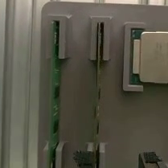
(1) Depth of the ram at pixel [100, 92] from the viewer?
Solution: The depth of the ram at pixel [100, 92] is 28.1 cm.
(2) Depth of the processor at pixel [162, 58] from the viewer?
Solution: The depth of the processor at pixel [162, 58] is 26.3 cm.
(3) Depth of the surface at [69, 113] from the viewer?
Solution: The depth of the surface at [69, 113] is 28.4 cm.
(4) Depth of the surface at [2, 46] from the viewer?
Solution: The depth of the surface at [2, 46] is 28.9 cm.
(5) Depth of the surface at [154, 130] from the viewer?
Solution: The depth of the surface at [154, 130] is 28.3 cm.
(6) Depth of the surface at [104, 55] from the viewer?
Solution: The depth of the surface at [104, 55] is 25.4 cm.
